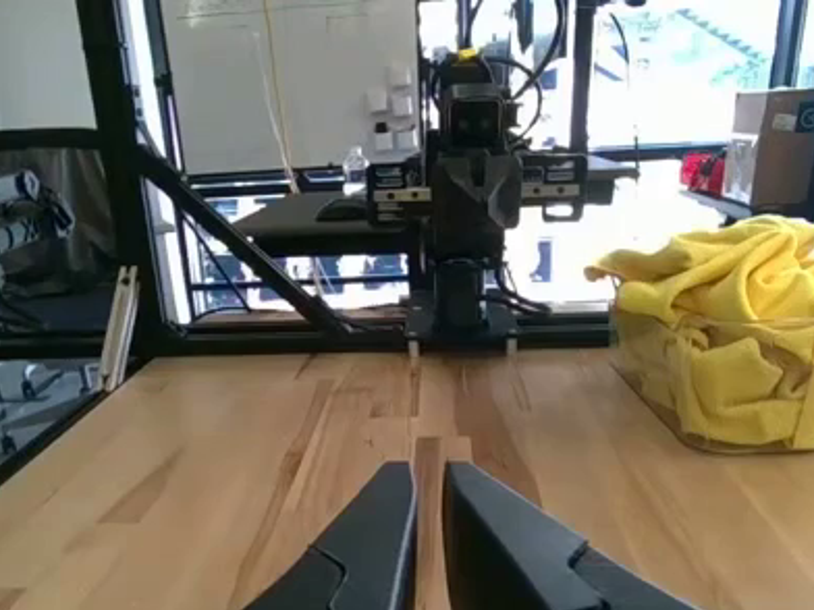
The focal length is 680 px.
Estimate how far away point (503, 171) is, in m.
0.540
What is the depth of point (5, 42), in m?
2.918
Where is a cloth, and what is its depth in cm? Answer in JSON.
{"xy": [767, 335], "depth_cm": 47.1}
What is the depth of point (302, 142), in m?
3.350
